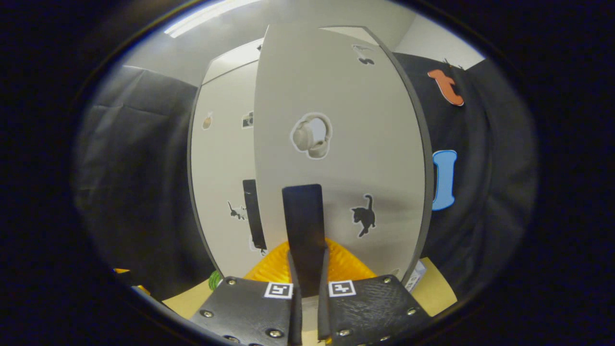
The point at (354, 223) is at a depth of 146 millimeters.
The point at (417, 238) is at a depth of 141 millimeters.
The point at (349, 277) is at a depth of 77 millimeters.
